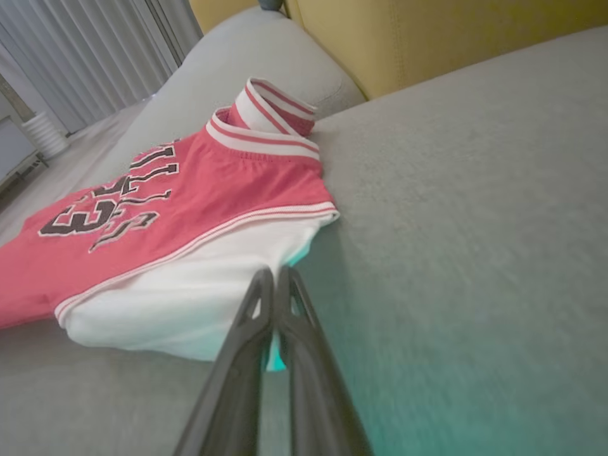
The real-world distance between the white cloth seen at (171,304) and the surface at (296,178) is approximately 0.129 m.
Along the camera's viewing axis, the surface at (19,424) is 0.148 m out.
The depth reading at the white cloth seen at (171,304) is 0.122 m.
